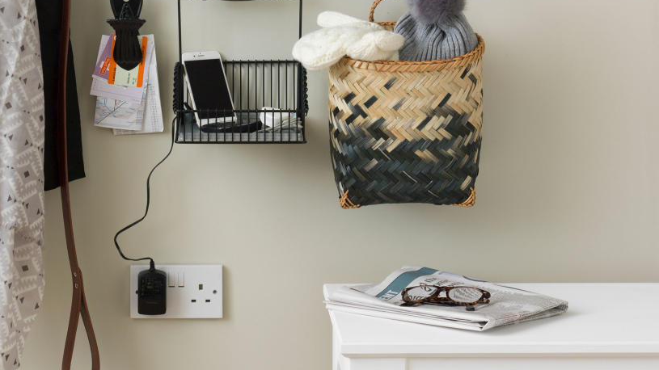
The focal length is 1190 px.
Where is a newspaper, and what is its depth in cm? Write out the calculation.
Position in the image: (439, 314)
Endpoints: (330, 295), (565, 309)
Size in the image = √((565 - 330)² + (309 - 295)²) = 235 px
Actual size ≈ 35.2 cm
Distance = focal length × actual size / size in the image = 1190 × 35.2 / 235 = 178.2 cm
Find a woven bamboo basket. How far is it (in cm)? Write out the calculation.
Position in the image: (406, 128)
Endpoints: (370, 203), (479, 35)
Size in the image = √((479 - 370)² + (203 - 35)²) = 200 px
Actual size ≈ 29.6 cm
Distance = focal length × actual size / size in the image = 1190 × 29.6 / 200 = 176.1 cm
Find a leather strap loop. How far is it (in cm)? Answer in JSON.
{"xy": [64, 54], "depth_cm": 189.2}
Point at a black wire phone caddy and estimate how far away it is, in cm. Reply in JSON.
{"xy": [247, 82], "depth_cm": 196.0}
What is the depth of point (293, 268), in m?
2.00
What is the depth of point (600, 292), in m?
1.90
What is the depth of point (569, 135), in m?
1.98
